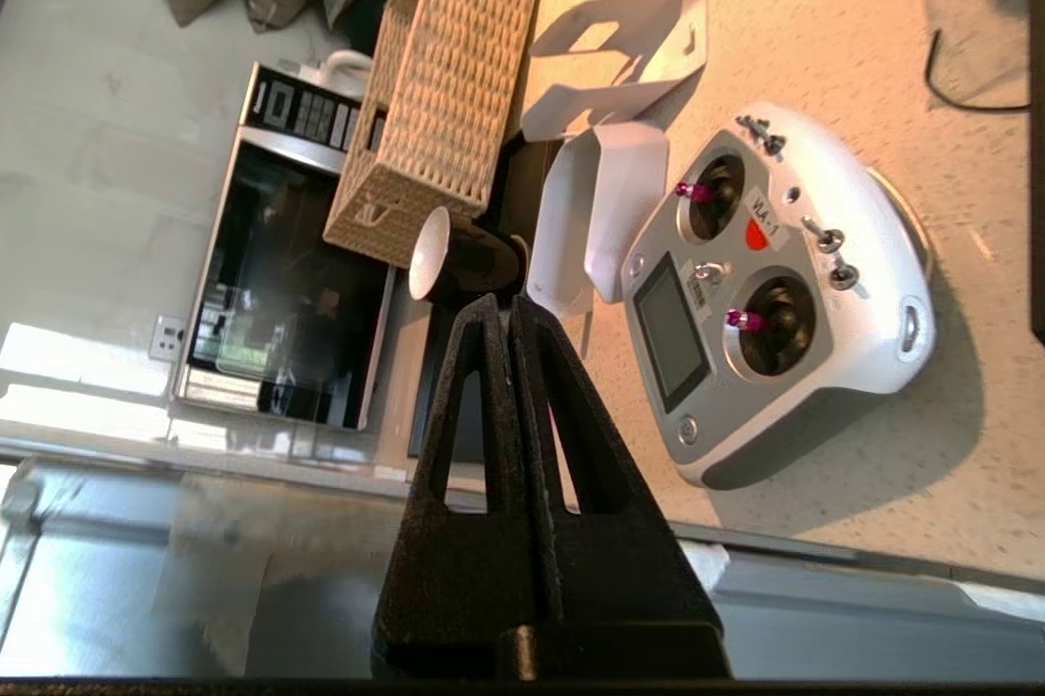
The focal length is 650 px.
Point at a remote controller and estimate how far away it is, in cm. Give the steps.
Pixel: (770, 297)
Endpoints: (642, 373), (890, 201)
Size in pixels = sqrt((890 - 642)^2 + (373 - 201)^2) = 302 px
Physical size ≈ 14.8 cm
Distance from the camera = focal length * physical size / size in pixels = 650 * 14.8 / 302 = 31.9 cm
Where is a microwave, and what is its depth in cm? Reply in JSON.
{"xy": [288, 297], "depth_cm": 96.9}
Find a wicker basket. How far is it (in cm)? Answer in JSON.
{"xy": [438, 117], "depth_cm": 72.0}
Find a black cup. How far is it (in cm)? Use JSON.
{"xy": [463, 261], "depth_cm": 59.5}
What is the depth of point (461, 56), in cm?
73.5
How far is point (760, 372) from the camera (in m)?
0.291
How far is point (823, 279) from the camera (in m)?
0.265
